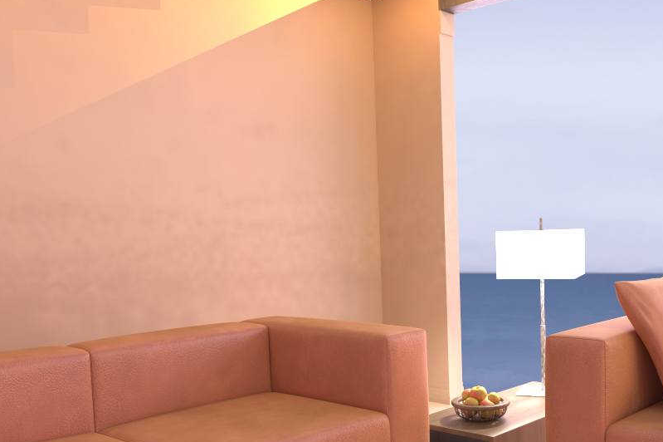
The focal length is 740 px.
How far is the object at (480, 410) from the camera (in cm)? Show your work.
Edge pixels: (451, 403), (509, 404)
Physical span ≈ 23.5 cm
Span in pixels = √((509 - 451)² + (404 - 403)²) = 58 px
Depth = focal length · physical span / span in pixels = 740 · 23.5 / 58 = 299.8 cm
